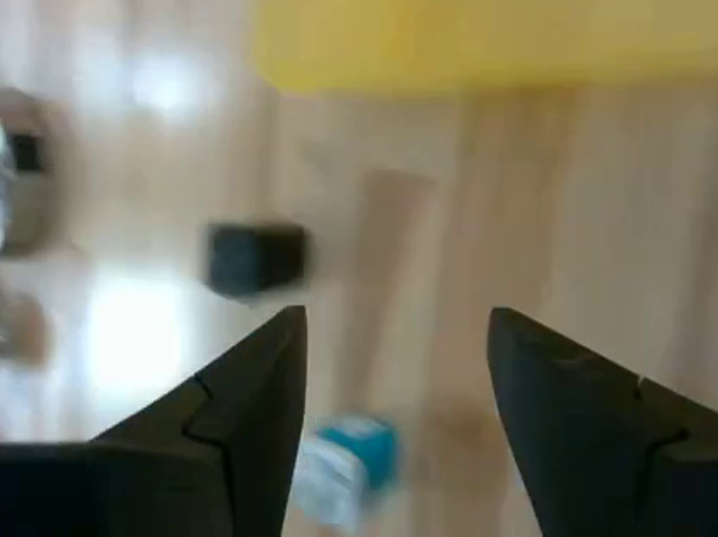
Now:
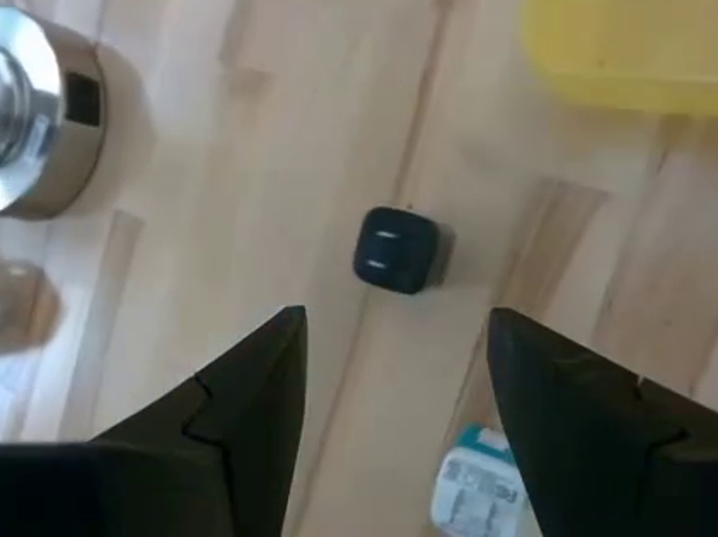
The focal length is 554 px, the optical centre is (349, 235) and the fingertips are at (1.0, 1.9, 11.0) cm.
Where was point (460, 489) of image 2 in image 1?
[309, 477]
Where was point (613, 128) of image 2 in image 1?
[425, 114]
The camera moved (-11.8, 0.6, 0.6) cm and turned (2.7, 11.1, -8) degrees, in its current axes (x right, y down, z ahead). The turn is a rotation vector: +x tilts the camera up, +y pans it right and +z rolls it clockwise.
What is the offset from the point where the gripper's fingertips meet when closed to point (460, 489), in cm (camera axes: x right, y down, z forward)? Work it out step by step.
Same point in image 1: (309, 477)
Lens distortion: small
Without the rotation = (309, 477) rotated by (-2.7, -11.1, 8) degrees = (158, 503)
Shift in x = 158 - 460 = -302 px
Pixels from centre = 158 - 349 = -191 px
Depth = (focal length * move right - pixels from centre * move ahead) / shift = (554 * (-11.8) - (-191) * 0.6) / (-302) = (-6537.2 - (-114.6)) / (-302) = -6422.6 / (-302) = 21.3 cm
Right of the camera = (x - centre x) * depth / focal length = (460 - 349) * 21.3 / 554 = 4.3 cm
Down from the camera = (y - centre y) * depth / focal length = (489 - 235) * 21.3 / 554 = 9.8 cm
Offset = (right, down, depth) - fingertips = (4.3, 9.8, 21.3) - (1.0, 1.9, 11.0) = (3.3, 7.9, 10.3) cm
Between the fingers? no
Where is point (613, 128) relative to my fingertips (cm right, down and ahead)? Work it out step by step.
Same point in image 1: (425, 114)
Lens distortion: small
Without the rotation = (425, 114) rotated by (-2.7, -11.1, 8) degrees = (331, 146)
Shift in x = 331 - 613 = -282 px
Pixels from centre = 331 - 349 = -18 px
Depth = (focal length * move right - pixels from centre * move ahead) / shift = (554 * (-11.8) - (-18) * 0.6) / (-282) = (-6537.2 - (-10.8)) / (-282) = -6526.4 / (-282) = 23.1 cm
Right of the camera = (x - centre x) * depth / focal length = (613 - 349) * 23.1 / 554 = 11.0 cm
Down from the camera = (y - centre y) * depth / focal length = (128 - 235) * 23.1 / 554 = -4.5 cm
Offset = (right, down, depth) - fingertips = (11.0, -4.5, 23.1) - (1.0, 1.9, 11.0) = (10.0, -6.4, 12.1) cm
Between the fingers? no
